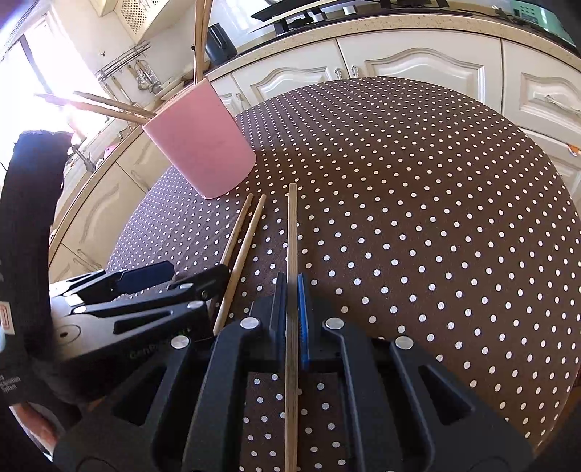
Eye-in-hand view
Going straight from the pink cup near (202, 145) to the chopstick near (291, 232) covers 11.9 centimetres.
Along the camera's viewing axis, the chopstick near (291, 232) is 15.2 centimetres out.
The distance from the camera to the spot at (439, 175) is 13.5 centimetres.
The direct distance between the spot at (436, 188) and the spot at (408, 223) works out to 3.7 centimetres.
The depth of the pink cup near (202, 145) is 18.7 centimetres.
The spot at (150, 69) lies at roughly 105.5 centimetres from the camera.
